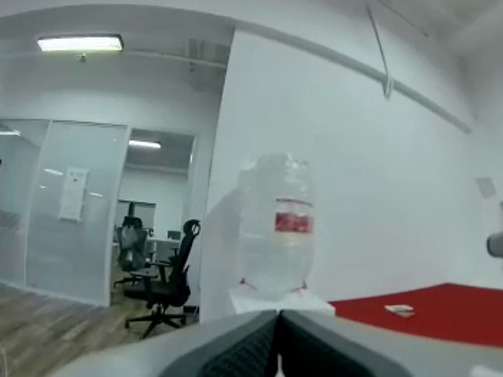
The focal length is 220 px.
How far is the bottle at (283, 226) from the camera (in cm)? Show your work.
Actual size ≈ 22.0 cm
Endpoints: (241, 226), (313, 226)
Apparent size = 313 - 241 = 72 px
Distance = focal length × actual size / apparent size = 220 × 22.0 / 72 = 67.2 cm
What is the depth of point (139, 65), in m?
2.339
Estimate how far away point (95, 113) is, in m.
2.222
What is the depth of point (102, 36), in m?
1.508
